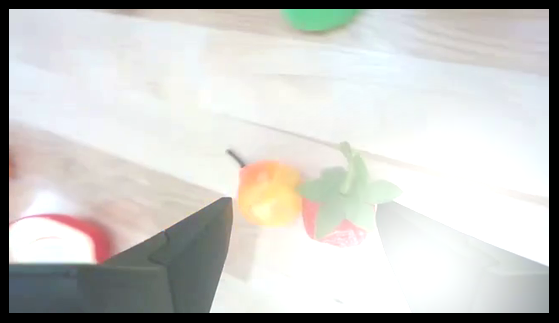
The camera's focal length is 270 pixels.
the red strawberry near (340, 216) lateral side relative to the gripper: right
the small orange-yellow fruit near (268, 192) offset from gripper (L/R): 0.015 m left
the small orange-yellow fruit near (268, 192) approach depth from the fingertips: 0.015 m
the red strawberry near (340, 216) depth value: 0.116 m
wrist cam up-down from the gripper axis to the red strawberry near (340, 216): 0.007 m down
